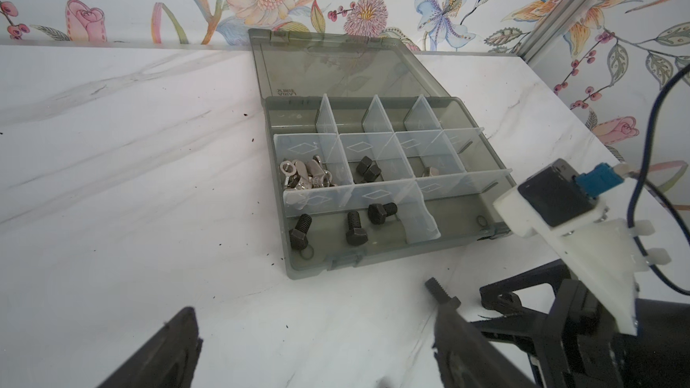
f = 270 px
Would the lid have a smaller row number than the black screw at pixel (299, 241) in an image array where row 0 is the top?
yes
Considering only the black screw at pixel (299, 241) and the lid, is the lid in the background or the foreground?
the background
